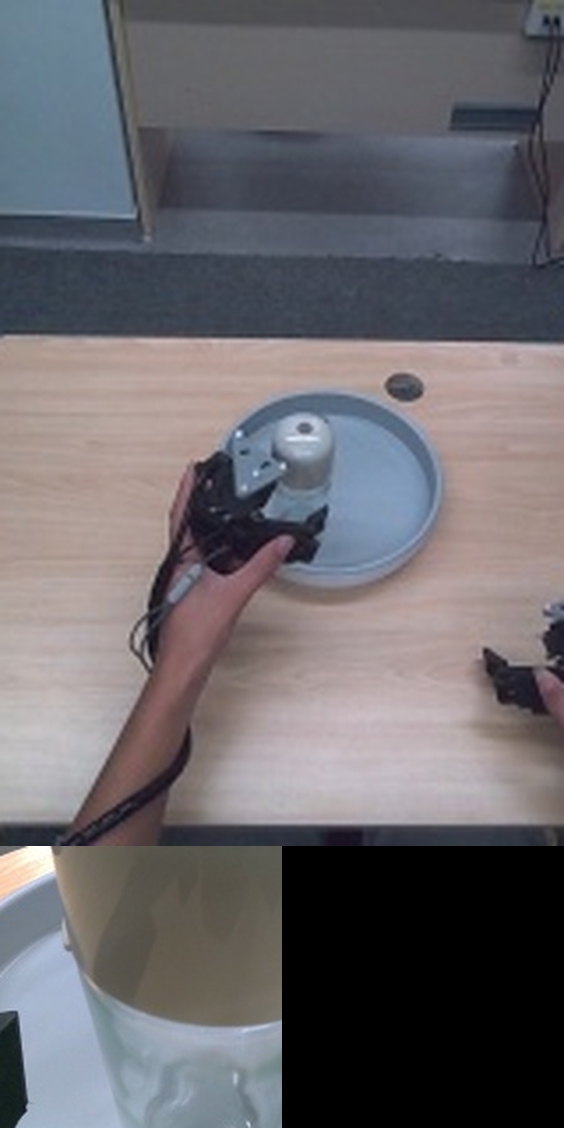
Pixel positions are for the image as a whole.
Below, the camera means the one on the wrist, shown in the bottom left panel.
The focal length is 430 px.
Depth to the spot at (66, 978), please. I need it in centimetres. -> Approx. 24.7 centimetres
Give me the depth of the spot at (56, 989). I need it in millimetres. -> Approx. 241 millimetres
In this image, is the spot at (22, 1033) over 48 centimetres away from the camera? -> No
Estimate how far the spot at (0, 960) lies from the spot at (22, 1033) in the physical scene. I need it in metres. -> Approx. 0.051 metres
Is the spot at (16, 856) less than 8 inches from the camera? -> No
